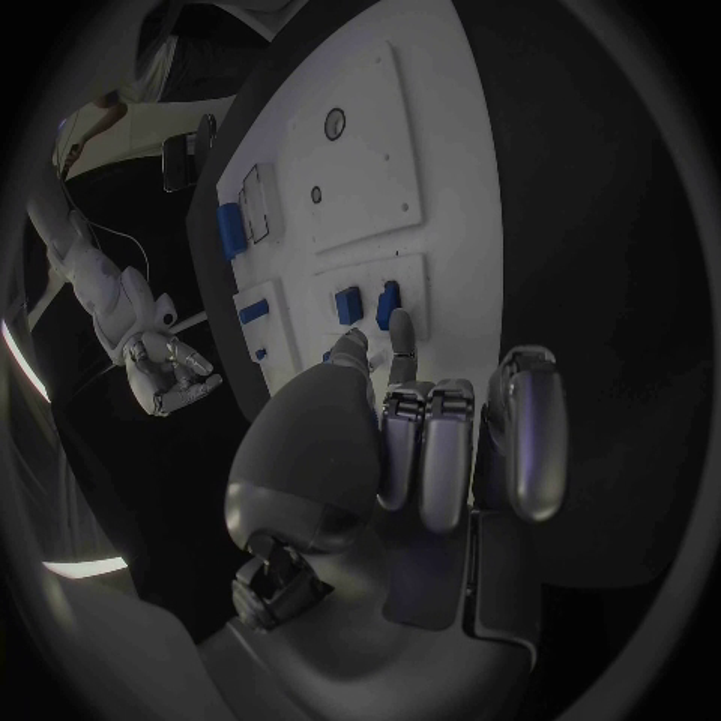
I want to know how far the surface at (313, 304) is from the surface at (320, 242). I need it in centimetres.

Roughly 6.3 centimetres in a straight line.

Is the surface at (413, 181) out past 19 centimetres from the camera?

No.

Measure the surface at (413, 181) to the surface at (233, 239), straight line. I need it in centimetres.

Close to 25.7 centimetres.

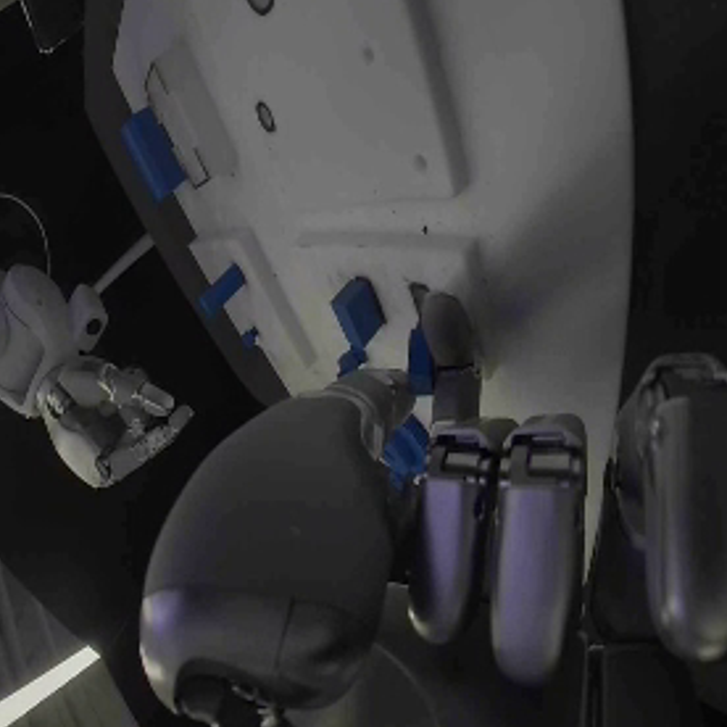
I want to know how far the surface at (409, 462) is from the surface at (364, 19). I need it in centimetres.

Roughly 21.5 centimetres in a straight line.

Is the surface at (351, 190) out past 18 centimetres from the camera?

No.

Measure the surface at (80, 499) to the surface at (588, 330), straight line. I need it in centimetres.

Close to 139.2 centimetres.

